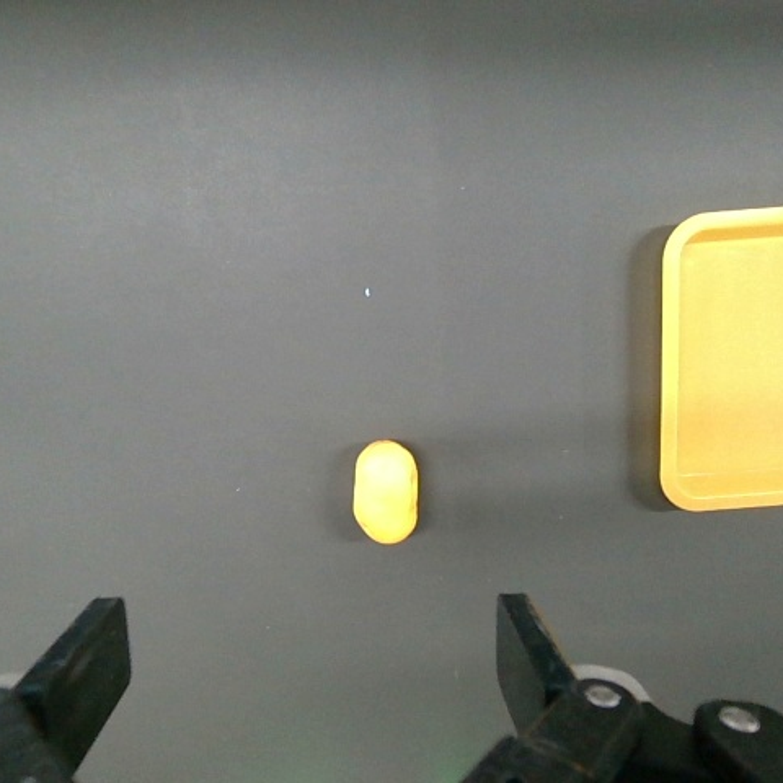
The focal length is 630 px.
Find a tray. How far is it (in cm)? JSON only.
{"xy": [767, 286], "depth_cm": 55.8}
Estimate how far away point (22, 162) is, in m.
0.543
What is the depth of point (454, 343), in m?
0.572
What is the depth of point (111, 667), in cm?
14.2
